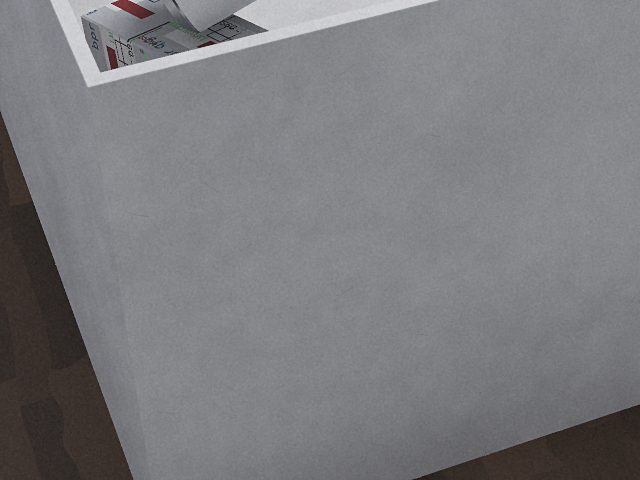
Seen from the camera, point (528, 230) lies at a depth of 48.6 cm.
The distance between the lens and point (0, 246) is 64.9 cm.
Of point (601, 336) and point (345, 263), the more distant from the viewpoint is point (601, 336).
The camera is separated from point (471, 278) by 49.2 cm.
